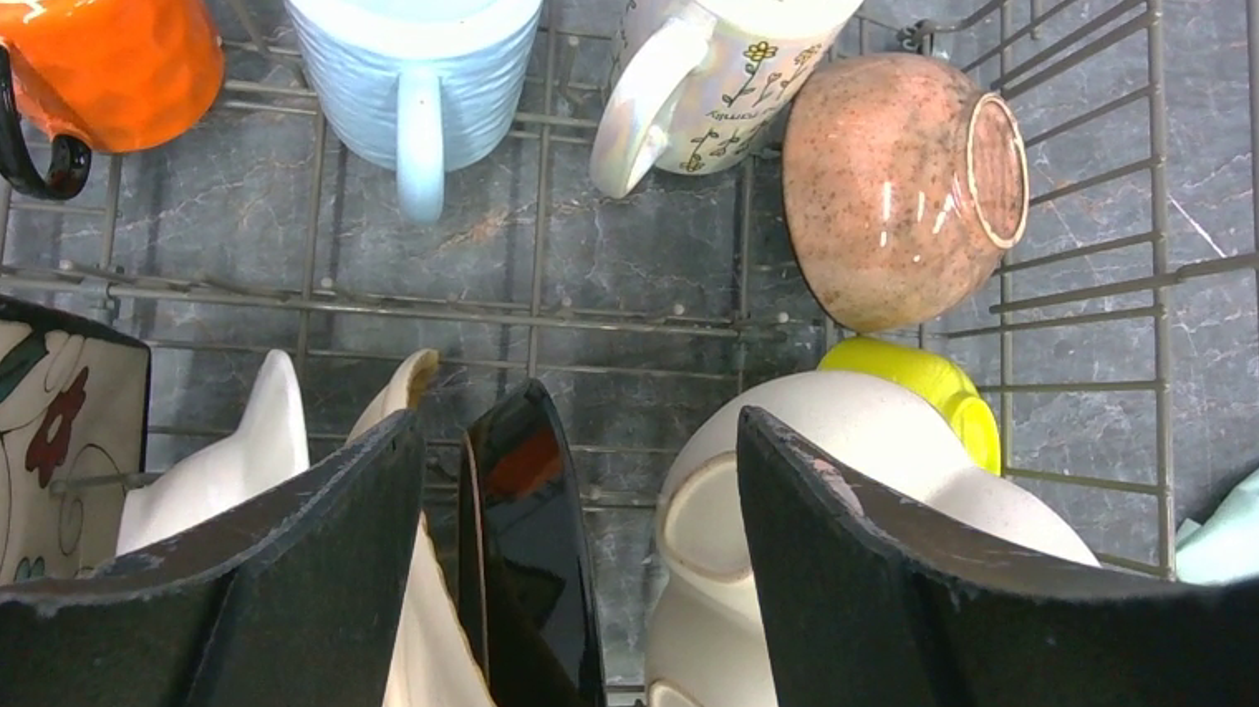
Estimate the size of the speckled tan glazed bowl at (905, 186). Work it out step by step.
Actual size ≈ 11.3 cm
Edges: (889, 55), (922, 321)
Size in the image = sqrt((922 - 889)^2 + (321 - 55)^2) = 268 px
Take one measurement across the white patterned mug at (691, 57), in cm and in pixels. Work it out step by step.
Actual size ≈ 8.3 cm
Edges: (613, 42), (805, 79)
Size in the image = sqrt((805 - 613)^2 + (79 - 42)^2) = 196 px
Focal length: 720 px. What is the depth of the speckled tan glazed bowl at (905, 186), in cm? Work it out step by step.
Distance = focal length * actual size / size in the image = 720 * 11.3 / 268 = 30.4 cm
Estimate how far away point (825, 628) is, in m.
0.094
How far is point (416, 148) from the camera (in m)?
0.254
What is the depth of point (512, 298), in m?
0.386
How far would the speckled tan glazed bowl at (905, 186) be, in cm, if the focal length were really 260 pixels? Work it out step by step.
Distance = focal length * actual size / size in the image = 260 * 11.3 / 268 = 11.0 cm
